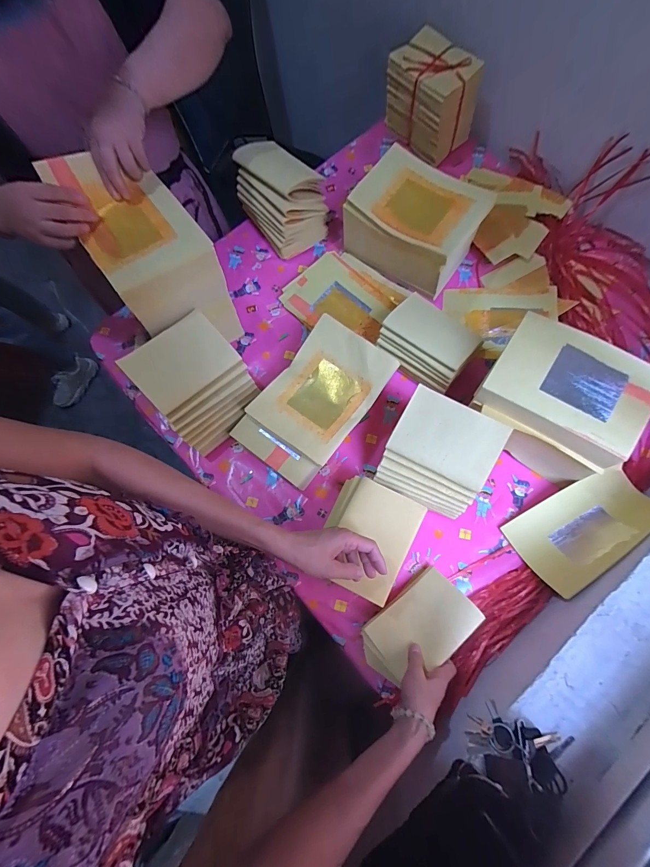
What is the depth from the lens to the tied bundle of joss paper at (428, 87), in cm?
75.0
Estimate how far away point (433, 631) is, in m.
0.539
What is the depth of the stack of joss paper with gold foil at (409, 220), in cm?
69.1
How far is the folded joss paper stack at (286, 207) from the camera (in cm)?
73.1
